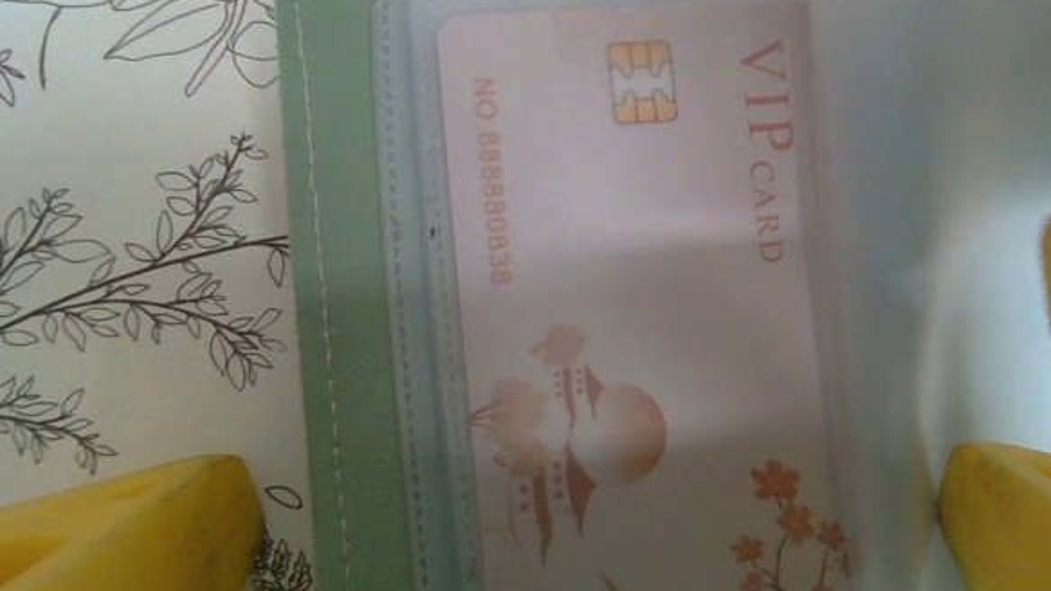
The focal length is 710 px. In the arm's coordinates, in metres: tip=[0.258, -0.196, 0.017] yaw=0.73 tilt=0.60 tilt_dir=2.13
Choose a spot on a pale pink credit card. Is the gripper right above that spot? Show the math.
Pale pink credit card: at (658, 518)
Spot straight below the gripper: (596, 479)
Offset right in the image: about 0.007 m
Offset up in the image: about -0.005 m
Image right, in the arm's axes = (cos(yaw), sin(yaw)) = (cos(0.73), sin(0.73)) = (0.745, 0.667)
Image up, in the arm's axes = (-sin(yaw), cos(yaw)) = (-0.667, 0.745)
Move = offset right * image right + offset up * image up = 0.007 * (0.745, 0.667) + (-0.005) * (-0.667, 0.745) = (0.009, 0.001) m
Goal = tip + move = (0.258, -0.196) + (0.009, 0.001) = (0.267, -0.195) m
Length of the move = sqrt(0.009^2 + 0.001^2) = 0.009 m
Lined up (within 0.02 m)? 0.009 < 0.02, so yes
